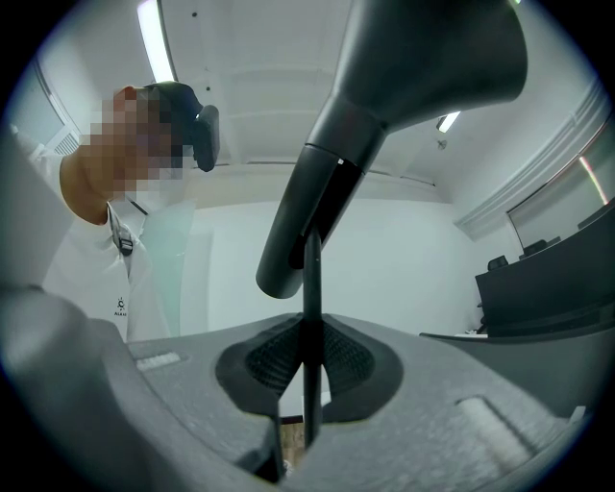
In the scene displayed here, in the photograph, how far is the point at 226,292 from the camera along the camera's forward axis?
4.003 feet

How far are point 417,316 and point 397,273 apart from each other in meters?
0.571

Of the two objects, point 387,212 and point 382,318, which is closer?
point 382,318

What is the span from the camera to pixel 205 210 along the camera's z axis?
1.604 m

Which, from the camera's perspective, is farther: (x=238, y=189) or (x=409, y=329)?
(x=238, y=189)

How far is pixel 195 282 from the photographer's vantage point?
4.070 feet

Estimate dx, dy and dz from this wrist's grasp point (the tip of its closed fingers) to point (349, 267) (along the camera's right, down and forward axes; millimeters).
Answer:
(437, 205, 1398)

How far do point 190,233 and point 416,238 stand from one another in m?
3.001

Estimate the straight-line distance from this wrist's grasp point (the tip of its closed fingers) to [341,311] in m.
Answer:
1.373

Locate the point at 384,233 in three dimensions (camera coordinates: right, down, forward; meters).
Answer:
(0.991, -0.124, 1.767)

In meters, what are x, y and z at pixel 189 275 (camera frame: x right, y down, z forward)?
(-1.255, 0.336, 1.261)

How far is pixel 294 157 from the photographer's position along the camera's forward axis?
236.1 cm

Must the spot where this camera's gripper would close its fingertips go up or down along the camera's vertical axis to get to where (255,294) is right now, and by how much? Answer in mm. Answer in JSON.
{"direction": "down", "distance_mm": 415}

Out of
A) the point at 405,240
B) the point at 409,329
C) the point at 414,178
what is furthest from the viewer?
the point at 414,178

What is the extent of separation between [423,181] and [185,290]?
4.797m

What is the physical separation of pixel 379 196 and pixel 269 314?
2420 mm

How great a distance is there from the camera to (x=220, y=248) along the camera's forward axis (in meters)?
1.408

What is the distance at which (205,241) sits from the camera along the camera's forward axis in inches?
56.30

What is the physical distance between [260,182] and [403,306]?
255.0 centimetres

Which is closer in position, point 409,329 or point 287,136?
point 409,329

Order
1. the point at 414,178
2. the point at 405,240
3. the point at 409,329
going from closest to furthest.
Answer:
1. the point at 409,329
2. the point at 405,240
3. the point at 414,178

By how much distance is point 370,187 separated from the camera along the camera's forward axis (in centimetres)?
239.2

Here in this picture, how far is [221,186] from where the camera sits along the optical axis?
201.1 centimetres

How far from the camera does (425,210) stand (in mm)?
2155

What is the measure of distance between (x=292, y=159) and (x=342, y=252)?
1.878 metres

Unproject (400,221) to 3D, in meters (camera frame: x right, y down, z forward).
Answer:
(1.342, -0.323, 1.919)

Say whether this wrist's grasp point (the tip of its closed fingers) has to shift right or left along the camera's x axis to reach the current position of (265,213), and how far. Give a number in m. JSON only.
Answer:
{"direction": "left", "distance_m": 0.498}
